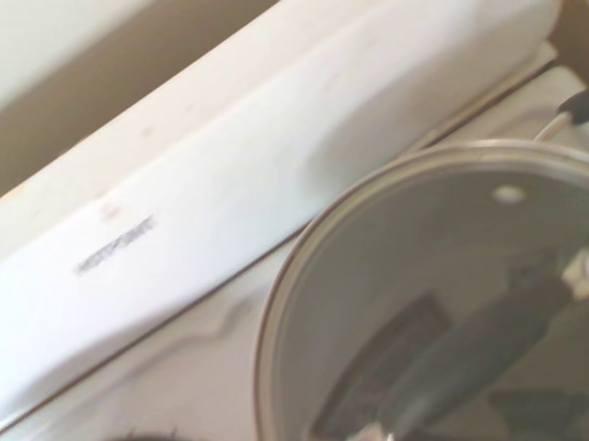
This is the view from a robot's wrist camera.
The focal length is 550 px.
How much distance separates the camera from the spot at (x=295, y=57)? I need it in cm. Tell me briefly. Seen from the camera, the spot at (x=295, y=57) lies at a depth of 23.2 centimeters.
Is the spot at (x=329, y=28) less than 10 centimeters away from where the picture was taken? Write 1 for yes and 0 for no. 0
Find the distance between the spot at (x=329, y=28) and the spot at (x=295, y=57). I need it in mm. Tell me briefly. Going straight from the spot at (x=329, y=28) to the spot at (x=295, y=57) covers 18 millimeters.
